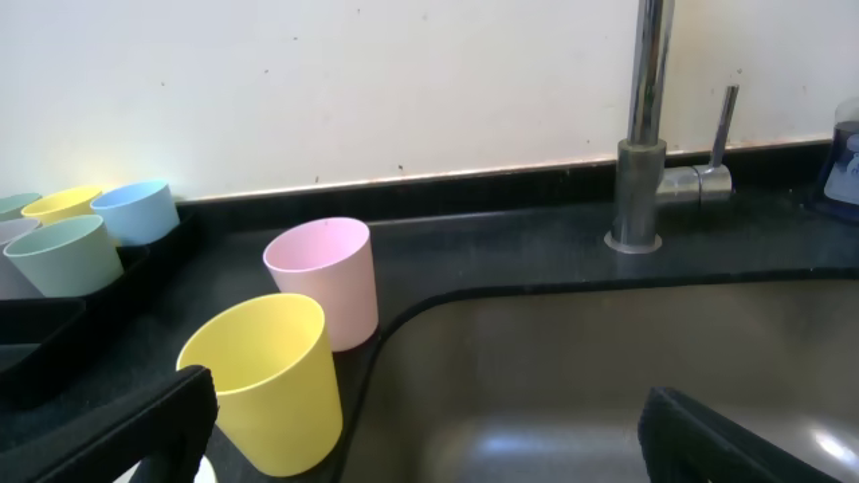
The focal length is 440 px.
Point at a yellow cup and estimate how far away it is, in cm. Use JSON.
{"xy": [261, 346], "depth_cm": 26.9}
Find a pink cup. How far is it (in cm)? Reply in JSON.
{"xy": [312, 255], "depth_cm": 34.5}
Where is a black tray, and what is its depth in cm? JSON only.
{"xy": [70, 333], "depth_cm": 35.2}
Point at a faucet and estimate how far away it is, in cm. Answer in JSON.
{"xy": [651, 187], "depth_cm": 37.1}
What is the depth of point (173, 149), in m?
0.51
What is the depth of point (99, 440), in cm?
6.6
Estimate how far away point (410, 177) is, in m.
0.50
